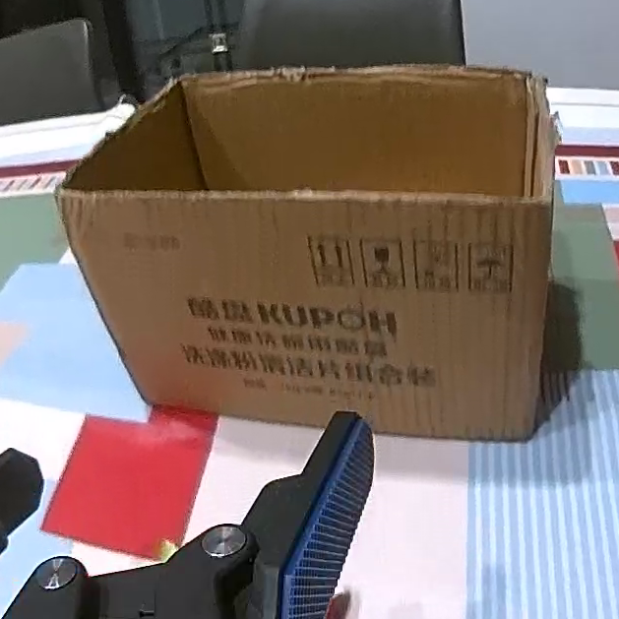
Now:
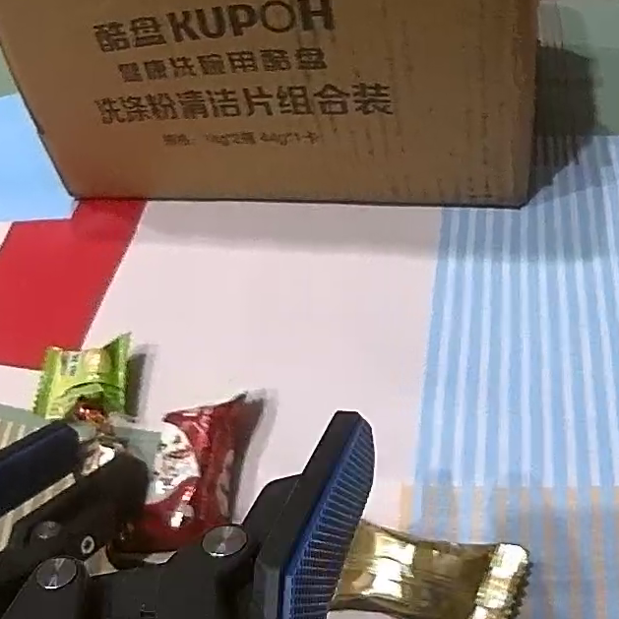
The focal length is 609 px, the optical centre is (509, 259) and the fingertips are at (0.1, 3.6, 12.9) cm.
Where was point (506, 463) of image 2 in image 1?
out of view
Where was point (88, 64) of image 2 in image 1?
[176, 318]
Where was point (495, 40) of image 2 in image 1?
[515, 349]
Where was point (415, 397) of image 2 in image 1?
[461, 590]
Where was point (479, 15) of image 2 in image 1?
[506, 334]
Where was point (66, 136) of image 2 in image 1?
[149, 363]
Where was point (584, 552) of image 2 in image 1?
out of view
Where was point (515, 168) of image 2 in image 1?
[524, 420]
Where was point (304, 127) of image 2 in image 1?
[366, 389]
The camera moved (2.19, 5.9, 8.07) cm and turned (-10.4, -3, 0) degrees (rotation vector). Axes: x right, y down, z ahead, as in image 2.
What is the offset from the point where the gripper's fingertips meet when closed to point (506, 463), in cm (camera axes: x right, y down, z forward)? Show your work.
Match in image 1: out of view, so can't triangulate
Depth ≈ 17.3 cm
Right of the camera ≈ -0.1 cm
Down from the camera ≈ 6.0 cm
Offset = (right, down, depth) - fingertips = (-0.1, 6.0, 17.3) - (0.1, 3.6, 12.9) = (-0.2, 2.4, 4.4) cm
If I closed now, would that point be between the fingertips? no
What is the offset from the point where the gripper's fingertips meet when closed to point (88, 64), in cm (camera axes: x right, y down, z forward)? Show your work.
Match in image 1: (176, 318)
Lens distortion: too large to triangulate
Depth ≈ 19.0 cm
Right of the camera ≈ -16.7 cm
Down from the camera ≈ -7.8 cm
Offset = (right, down, depth) - fingertips = (-16.7, -7.8, 19.0) - (0.1, 3.6, 12.9) = (-16.8, -11.4, 6.1) cm
If I closed now, would that point be between the fingertips? no
